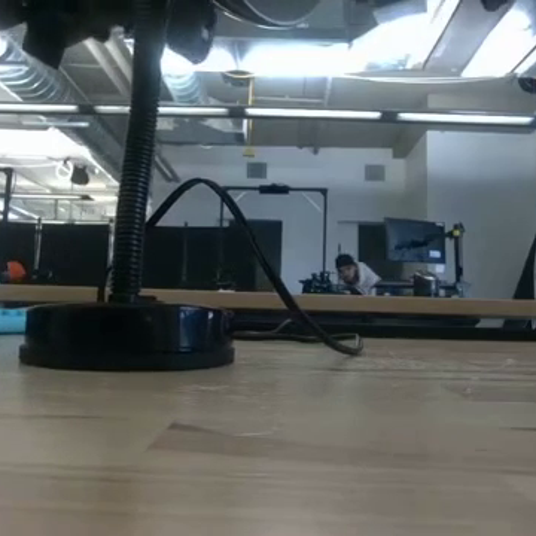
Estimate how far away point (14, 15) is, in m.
0.450
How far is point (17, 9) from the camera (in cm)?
44.8
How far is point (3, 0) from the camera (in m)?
0.426
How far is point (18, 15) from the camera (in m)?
0.455
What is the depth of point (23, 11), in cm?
45.8
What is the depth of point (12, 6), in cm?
44.0
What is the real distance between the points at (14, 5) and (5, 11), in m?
0.010
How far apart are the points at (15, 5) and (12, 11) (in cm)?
0.6
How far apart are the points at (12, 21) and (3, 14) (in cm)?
1.5
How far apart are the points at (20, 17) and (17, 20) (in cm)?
0.4
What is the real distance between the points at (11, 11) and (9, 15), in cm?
0.6
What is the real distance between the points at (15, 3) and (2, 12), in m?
0.015
